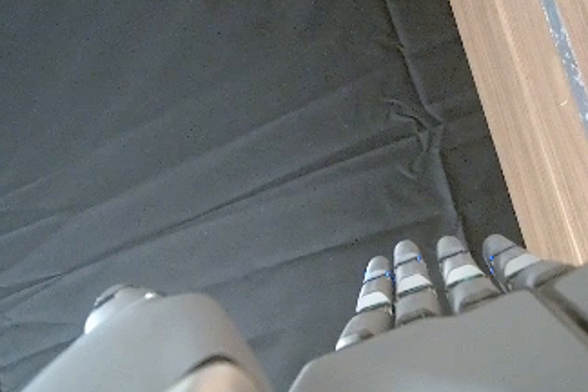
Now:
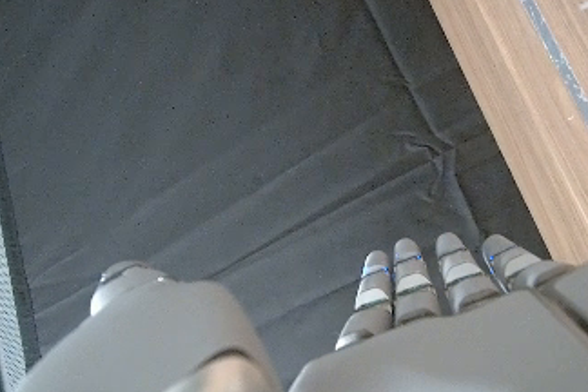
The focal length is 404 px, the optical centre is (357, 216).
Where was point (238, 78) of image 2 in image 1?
[224, 17]
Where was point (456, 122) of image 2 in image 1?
[448, 97]
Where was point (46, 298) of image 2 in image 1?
[1, 225]
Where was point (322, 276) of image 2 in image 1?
[289, 240]
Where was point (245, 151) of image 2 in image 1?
[224, 97]
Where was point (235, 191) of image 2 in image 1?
[208, 139]
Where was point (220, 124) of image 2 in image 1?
[200, 64]
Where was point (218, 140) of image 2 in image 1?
[196, 82]
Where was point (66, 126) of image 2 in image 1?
[35, 44]
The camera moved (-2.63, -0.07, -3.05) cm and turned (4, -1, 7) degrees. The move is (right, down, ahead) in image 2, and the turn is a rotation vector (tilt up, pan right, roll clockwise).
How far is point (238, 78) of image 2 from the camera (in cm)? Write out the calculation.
In image 1: (224, 17)
Lens distortion: small, but non-square pixels can throw off triangulation
Depth ≈ 69.6 cm
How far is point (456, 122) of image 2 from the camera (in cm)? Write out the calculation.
In image 1: (448, 97)
Lens distortion: small, but non-square pixels can throw off triangulation
Depth ≈ 59.7 cm
